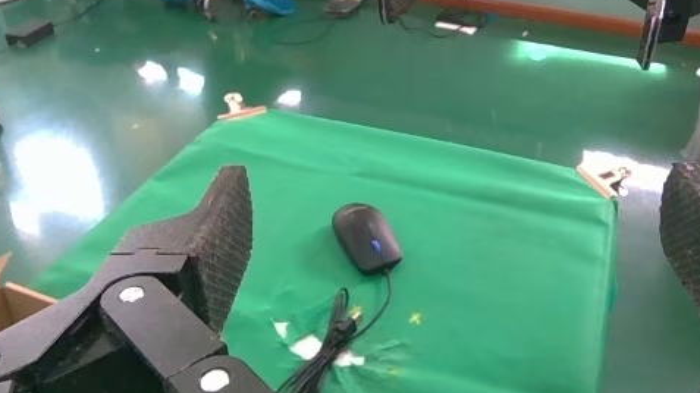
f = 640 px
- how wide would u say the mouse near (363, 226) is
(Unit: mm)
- That'd be about 57 millimetres.
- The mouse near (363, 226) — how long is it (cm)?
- Looks like 8.7 centimetres.
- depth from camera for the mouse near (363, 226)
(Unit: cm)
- Looks like 72.2 centimetres.
